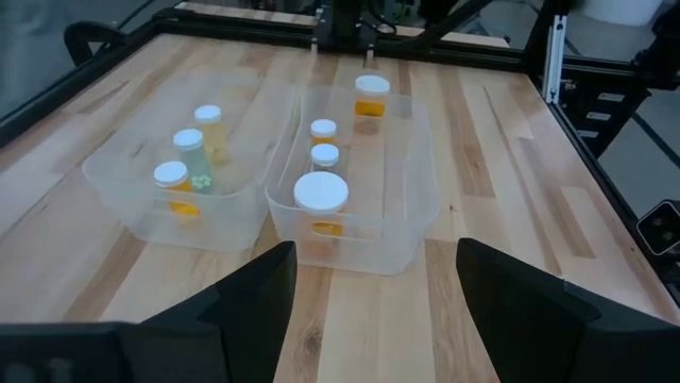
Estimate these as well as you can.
Operator: Against the small bottle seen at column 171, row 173, is the white cap seen at column 322, row 190 positioned right or left in this shot?
Robot: right
Operator: Is the white cap seen at column 322, row 190 skinnier than 4 in? Yes or no?
Robot: yes
